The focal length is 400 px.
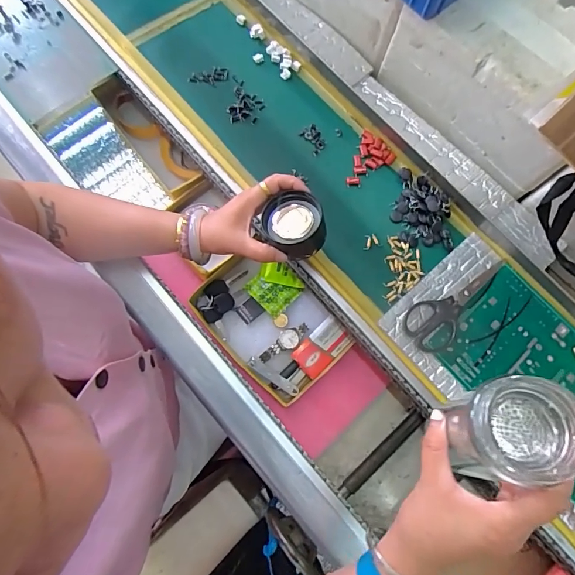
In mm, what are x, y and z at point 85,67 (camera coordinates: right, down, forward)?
(-303, -329, 599)

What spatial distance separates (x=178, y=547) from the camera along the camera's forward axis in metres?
0.601

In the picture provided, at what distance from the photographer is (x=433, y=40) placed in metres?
0.525

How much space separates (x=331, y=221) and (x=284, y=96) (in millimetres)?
199

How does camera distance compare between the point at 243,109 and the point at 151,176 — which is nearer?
the point at 243,109

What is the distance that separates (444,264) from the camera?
0.500m

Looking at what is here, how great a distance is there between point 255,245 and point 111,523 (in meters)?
0.265

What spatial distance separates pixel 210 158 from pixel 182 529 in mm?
546

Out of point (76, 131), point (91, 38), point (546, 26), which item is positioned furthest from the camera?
point (76, 131)

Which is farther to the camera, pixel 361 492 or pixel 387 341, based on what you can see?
pixel 361 492

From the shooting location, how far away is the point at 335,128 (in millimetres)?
546

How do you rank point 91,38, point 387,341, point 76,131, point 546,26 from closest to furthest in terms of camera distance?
point 387,341 → point 546,26 → point 91,38 → point 76,131

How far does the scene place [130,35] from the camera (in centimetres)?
57.0

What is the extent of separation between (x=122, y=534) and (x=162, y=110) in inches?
19.57

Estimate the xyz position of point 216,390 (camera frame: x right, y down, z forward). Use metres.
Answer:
(-0.080, 0.116, 0.451)

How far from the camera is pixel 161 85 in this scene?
0.548 m

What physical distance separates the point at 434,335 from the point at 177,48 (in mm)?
521

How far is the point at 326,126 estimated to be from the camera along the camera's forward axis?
54.6cm

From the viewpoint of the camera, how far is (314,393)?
0.550 m

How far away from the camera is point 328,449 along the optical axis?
54.8 cm

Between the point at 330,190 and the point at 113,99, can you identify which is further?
the point at 113,99

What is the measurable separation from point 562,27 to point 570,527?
0.605 meters

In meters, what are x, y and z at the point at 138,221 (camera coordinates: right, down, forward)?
(-0.166, -0.074, 0.445)
